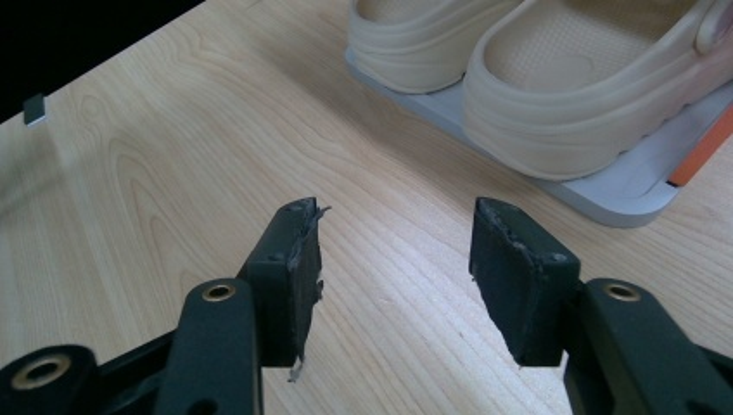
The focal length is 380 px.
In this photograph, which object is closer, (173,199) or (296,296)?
(296,296)

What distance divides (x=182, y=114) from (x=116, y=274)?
0.483ft

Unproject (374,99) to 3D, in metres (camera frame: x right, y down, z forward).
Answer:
(0.006, -0.080, 0.279)

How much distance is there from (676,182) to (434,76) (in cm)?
14.3

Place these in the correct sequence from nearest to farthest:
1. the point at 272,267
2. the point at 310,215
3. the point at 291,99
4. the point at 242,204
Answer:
1. the point at 272,267
2. the point at 310,215
3. the point at 242,204
4. the point at 291,99

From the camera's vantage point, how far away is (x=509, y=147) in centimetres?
18.3

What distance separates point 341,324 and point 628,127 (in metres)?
0.166

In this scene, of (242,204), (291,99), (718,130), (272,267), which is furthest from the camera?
(291,99)

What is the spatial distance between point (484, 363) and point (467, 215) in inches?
3.08

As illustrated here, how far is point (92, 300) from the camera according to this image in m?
0.236

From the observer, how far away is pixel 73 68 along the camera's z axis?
42.2cm

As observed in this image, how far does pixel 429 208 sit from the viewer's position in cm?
21.7

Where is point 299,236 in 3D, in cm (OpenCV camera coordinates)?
(-1.4, 0.6, 8.3)

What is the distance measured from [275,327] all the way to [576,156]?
164 mm

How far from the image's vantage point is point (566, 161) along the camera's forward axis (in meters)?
0.180

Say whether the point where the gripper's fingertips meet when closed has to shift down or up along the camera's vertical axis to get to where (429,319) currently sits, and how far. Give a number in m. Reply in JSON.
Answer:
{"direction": "down", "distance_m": 0.048}

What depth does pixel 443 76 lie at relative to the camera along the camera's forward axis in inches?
9.67

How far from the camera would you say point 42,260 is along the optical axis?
26.6 centimetres

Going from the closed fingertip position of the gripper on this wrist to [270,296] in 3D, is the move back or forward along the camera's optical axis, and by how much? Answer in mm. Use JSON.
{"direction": "back", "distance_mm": 40}

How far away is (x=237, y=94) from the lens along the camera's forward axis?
0.322 metres

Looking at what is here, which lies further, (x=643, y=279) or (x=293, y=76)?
(x=293, y=76)

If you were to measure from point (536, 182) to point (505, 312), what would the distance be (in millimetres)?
144

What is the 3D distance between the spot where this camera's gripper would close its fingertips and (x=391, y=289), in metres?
0.091

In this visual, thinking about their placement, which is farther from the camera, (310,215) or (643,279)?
(643,279)

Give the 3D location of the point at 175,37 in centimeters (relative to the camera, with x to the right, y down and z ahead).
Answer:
(-20.7, -18.5, 40.7)

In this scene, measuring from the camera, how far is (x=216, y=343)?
57 mm

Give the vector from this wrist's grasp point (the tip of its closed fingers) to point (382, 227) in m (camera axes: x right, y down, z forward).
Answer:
(0.001, 0.005, 0.105)
